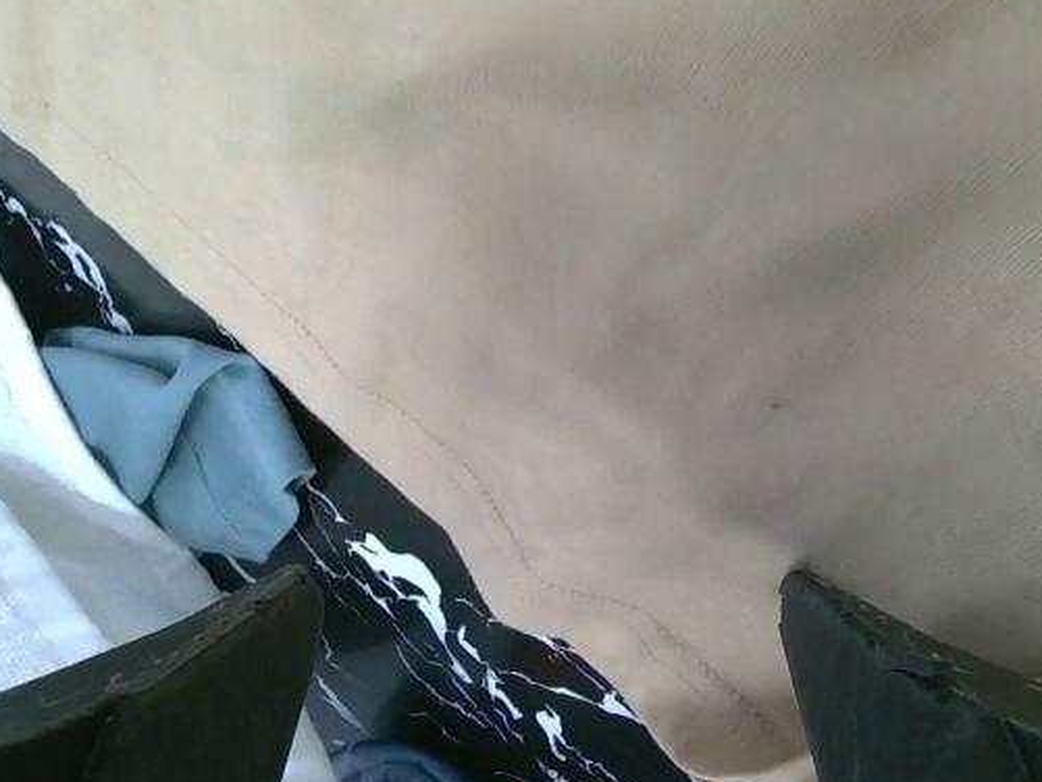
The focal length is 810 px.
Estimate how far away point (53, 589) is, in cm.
25.5
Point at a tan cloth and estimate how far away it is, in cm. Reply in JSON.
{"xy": [704, 283], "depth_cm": 12.6}
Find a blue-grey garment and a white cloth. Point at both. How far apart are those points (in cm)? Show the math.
Blue-grey garment: at (227, 477), depth ≈ 26.0 cm
White cloth: at (28, 568), depth ≈ 25.9 cm
Gap in the image plane ≈ 7.1 cm
Depth gap = 26.0 - 25.9 = 0.1 cm
Straight-line distance = √(gap in the image plane² + depth gap²) = √(7.1² + 0.1²) = 7.1 cm
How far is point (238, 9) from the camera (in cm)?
15.8
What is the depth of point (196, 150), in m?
0.188
